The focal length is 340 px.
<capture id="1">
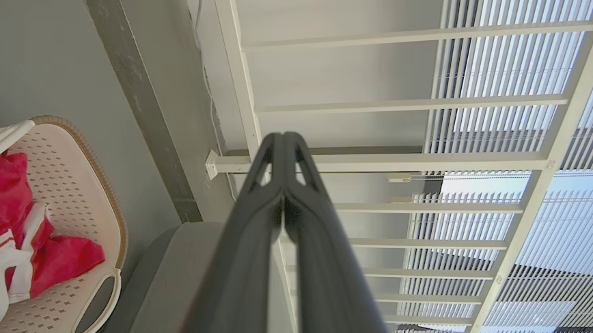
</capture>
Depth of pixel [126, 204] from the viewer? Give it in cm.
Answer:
73.8 centimetres
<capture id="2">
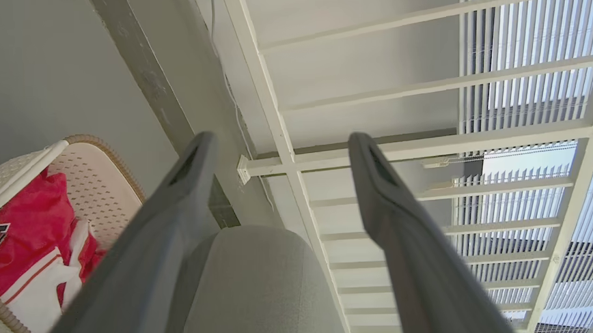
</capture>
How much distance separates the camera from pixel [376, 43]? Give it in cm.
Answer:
101.9 centimetres
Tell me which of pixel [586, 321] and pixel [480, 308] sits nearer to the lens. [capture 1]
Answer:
Pixel [480, 308]
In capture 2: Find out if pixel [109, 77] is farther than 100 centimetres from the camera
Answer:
No
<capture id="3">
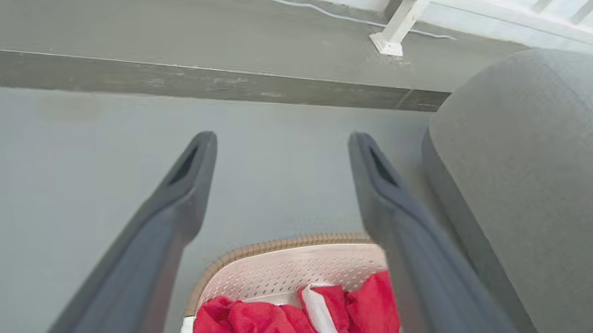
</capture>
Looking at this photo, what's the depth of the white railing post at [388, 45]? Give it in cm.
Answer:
79.7 centimetres
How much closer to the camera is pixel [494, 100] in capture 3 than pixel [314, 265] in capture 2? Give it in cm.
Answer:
25.9 centimetres
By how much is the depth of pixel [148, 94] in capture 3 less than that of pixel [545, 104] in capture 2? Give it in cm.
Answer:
37.4 centimetres
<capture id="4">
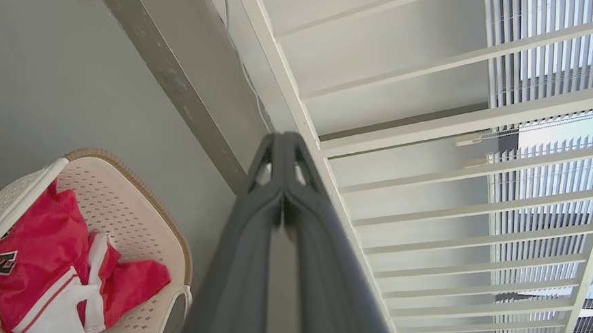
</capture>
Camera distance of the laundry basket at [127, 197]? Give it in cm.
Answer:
46.8 centimetres
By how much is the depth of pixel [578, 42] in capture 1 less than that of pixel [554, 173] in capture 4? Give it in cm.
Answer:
29.4 centimetres
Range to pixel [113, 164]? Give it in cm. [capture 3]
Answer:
47.3 centimetres
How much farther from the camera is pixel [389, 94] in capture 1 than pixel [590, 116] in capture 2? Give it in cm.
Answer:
25.0 centimetres
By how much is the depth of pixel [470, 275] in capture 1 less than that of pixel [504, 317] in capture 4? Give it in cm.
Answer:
23.6 centimetres
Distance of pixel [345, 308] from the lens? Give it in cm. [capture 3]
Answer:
45.2 centimetres
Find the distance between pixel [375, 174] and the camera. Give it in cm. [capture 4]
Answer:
132.4 centimetres
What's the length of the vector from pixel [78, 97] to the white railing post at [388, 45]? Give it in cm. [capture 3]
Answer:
67.6 centimetres
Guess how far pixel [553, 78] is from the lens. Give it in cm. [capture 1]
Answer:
84.9 centimetres
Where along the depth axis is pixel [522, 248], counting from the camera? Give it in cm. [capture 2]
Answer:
128.5 centimetres
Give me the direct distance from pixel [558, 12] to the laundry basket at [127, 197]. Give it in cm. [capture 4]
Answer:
96.9 centimetres
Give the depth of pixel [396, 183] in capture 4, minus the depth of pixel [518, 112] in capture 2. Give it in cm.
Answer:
16.2 centimetres
